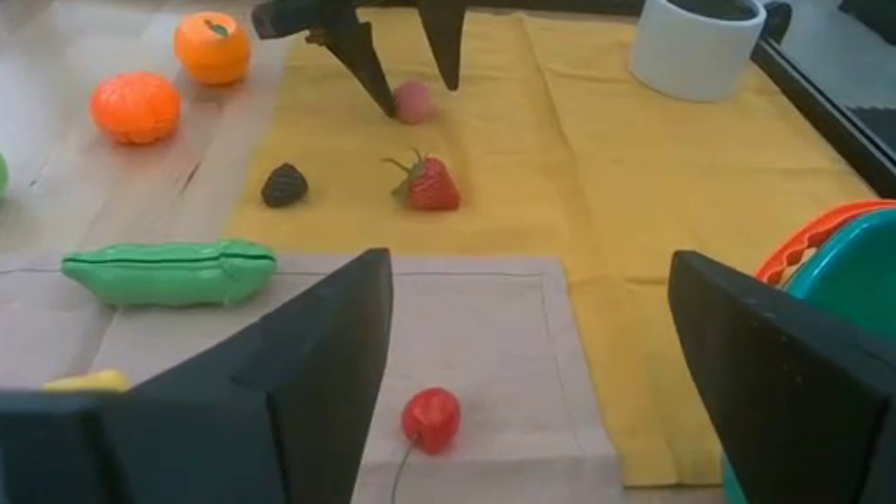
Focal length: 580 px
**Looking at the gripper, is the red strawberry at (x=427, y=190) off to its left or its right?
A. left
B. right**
A. left

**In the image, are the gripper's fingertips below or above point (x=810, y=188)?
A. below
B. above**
A. below

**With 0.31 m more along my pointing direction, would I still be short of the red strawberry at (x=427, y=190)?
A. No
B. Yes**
A. No

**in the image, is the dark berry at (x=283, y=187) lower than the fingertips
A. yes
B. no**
B. no

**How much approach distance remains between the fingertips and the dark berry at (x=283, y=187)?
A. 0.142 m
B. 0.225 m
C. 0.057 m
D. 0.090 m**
B. 0.225 m

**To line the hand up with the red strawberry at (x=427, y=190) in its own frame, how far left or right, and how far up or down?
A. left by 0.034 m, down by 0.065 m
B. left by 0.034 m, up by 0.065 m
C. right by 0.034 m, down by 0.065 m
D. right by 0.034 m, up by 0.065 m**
A. left by 0.034 m, down by 0.065 m

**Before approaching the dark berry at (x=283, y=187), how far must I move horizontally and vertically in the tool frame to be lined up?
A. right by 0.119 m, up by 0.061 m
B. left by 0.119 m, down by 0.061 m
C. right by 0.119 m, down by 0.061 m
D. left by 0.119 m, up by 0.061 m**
B. left by 0.119 m, down by 0.061 m

